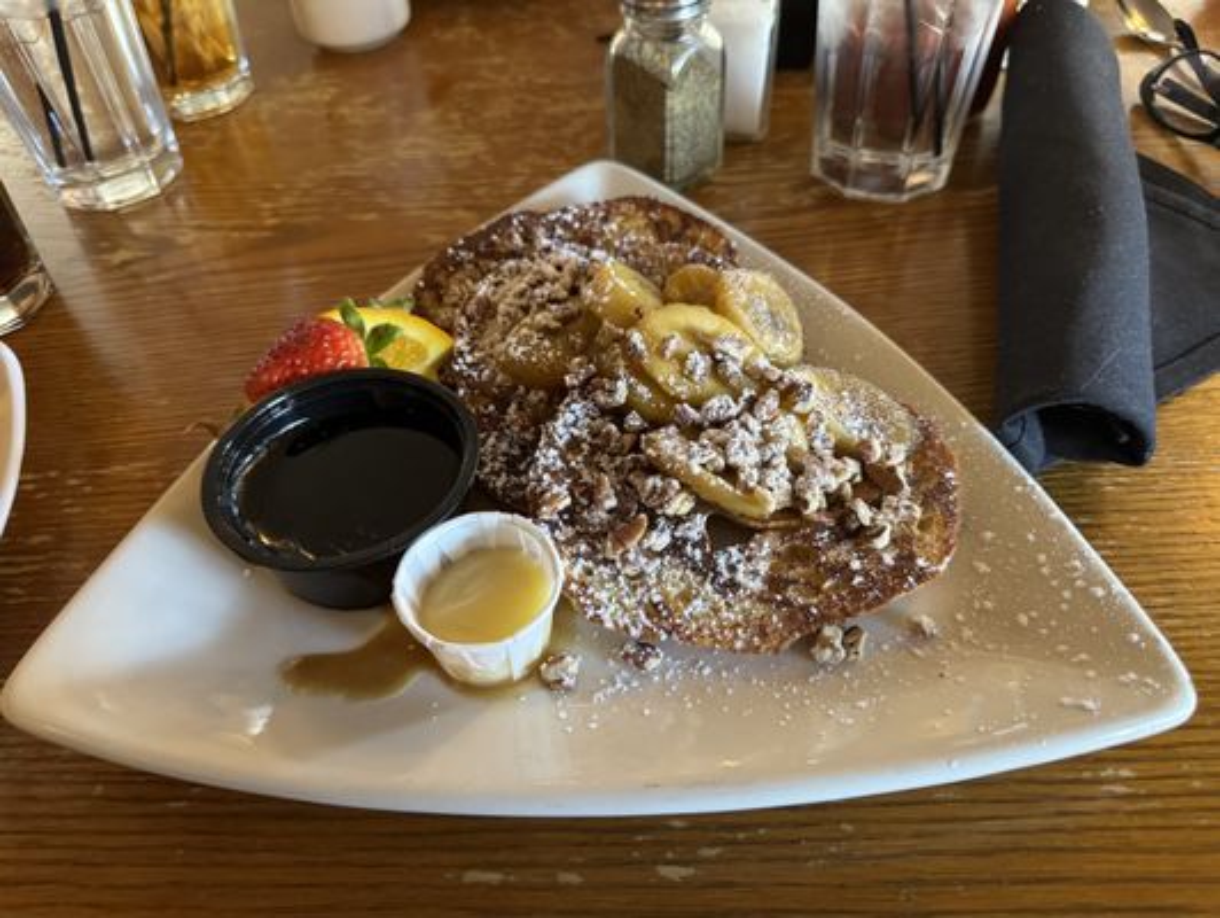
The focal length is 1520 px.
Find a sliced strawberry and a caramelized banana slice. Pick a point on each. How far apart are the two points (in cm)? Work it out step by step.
Sliced strawberry: at (306, 356), depth ≈ 44.9 cm
Caramelized banana slice: at (705, 480), depth ≈ 41.0 cm
Offset across the image ≈ 12.1 cm
Depth offset = 44.9 - 41.0 = 3.9 cm
Total distance = √(offset across the image² + depth offset²) = √(12.1² + 3.9²) = 12.7 cm
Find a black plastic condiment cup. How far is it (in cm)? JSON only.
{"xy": [319, 414], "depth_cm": 44.5}
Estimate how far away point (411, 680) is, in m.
0.405
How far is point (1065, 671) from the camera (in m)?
0.388
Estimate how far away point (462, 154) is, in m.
0.607
